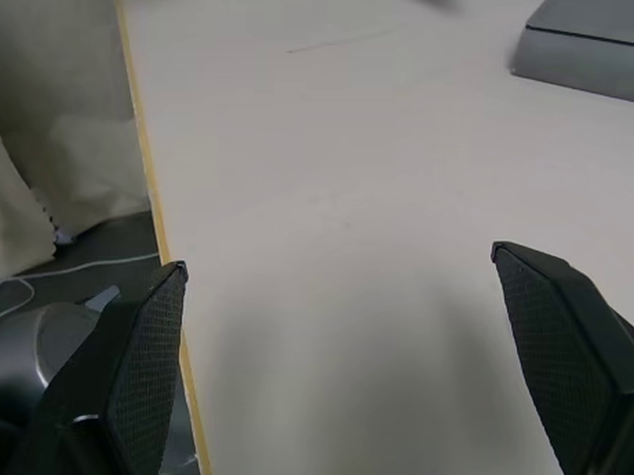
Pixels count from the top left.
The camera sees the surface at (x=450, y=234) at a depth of 22.6 centimeters.
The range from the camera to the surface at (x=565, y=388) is 9.5 centimeters.
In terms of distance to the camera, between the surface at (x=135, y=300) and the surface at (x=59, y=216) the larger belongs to the surface at (x=59, y=216).
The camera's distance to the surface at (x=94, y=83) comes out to 109.3 centimeters.
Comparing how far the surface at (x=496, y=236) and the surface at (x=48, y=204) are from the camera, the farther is the surface at (x=48, y=204).
